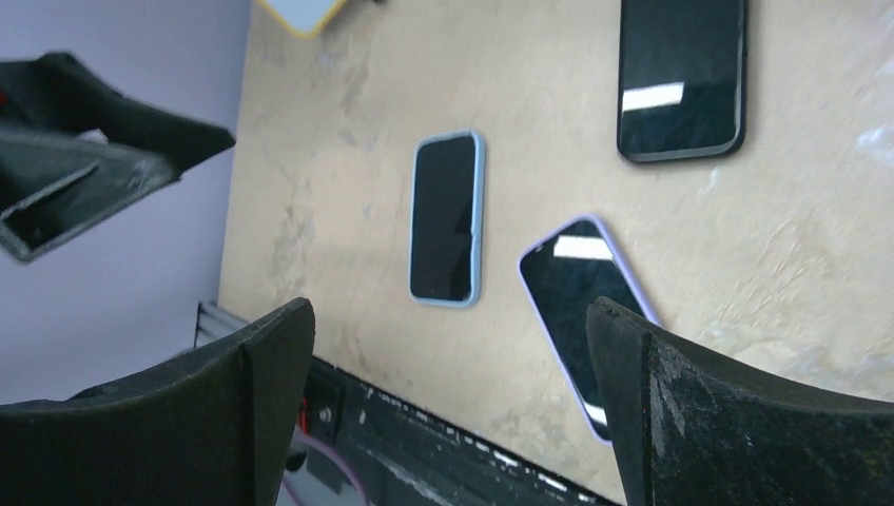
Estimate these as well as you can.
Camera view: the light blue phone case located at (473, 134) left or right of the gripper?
To bring the tool in line with the light blue phone case located at (473, 134), nudge it right.

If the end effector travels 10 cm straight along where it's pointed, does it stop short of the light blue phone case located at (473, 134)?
Yep

